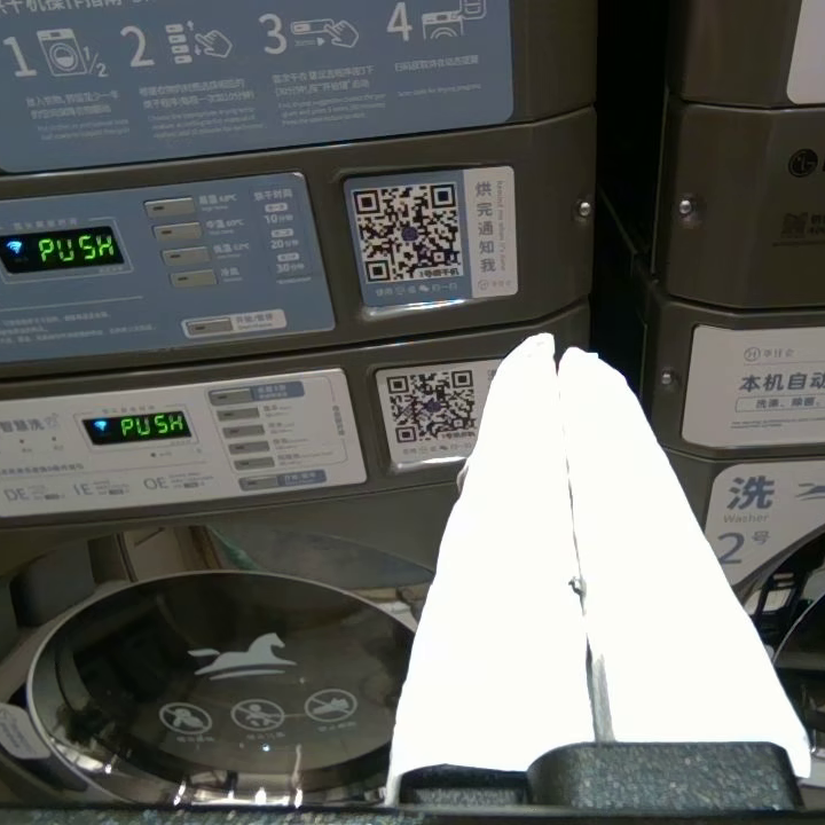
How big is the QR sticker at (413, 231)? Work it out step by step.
Real size ≈ 6.2 cm
Endpoints: (358, 236), (460, 228)
Apparent size = √((460 − 358)² + (236 − 228)²) = 102 px
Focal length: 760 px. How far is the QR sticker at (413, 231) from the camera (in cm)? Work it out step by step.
Depth = focal length × real size / apparent size = 760 × 6.2 / 102 = 46.2 cm
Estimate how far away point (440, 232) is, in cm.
46.0
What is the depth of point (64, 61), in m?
0.377
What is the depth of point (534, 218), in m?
0.464
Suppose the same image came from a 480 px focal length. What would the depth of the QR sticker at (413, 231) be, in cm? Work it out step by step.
Depth = focal length × real size / apparent size = 480 × 6.2 / 102 = 29.2 cm
